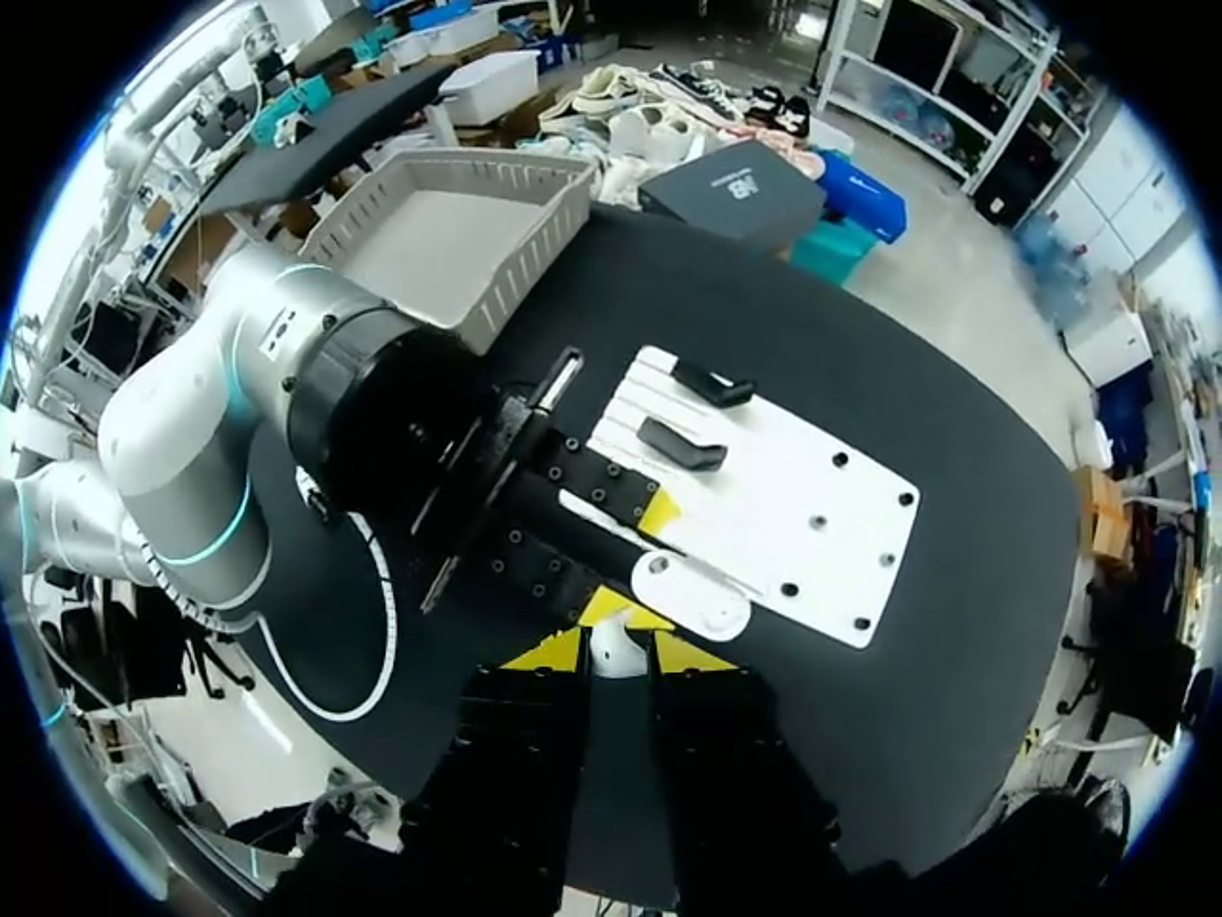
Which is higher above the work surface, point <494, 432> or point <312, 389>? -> point <312, 389>
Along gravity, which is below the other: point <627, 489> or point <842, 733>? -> point <842, 733>
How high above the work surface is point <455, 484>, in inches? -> approximately 6.8in
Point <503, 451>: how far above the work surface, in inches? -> approximately 6.8in
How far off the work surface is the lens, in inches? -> approximately 12.8in
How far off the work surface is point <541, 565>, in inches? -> approximately 6.5in
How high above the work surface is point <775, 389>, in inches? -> approximately 0.0in
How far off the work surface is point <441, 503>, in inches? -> approximately 6.9in
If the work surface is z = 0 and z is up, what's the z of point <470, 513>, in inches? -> approximately 6.8in
